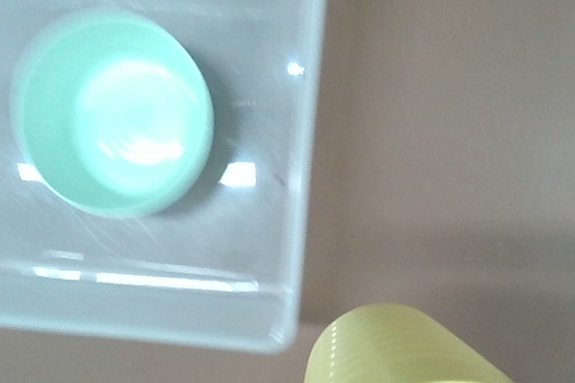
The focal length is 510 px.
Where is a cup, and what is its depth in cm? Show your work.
Pixel: (113, 109)
Endpoints: (36, 170), (189, 55)
Size in pixels = √((189 − 36)² + (170 − 55)²) = 191 px
Actual size ≈ 12.3 cm
Depth = focal length × actual size ÷ size in pixels = 510 × 12.3 ÷ 191 = 32.8 cm
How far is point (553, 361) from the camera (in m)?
0.366
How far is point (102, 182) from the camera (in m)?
0.354
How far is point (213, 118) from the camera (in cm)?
34.6
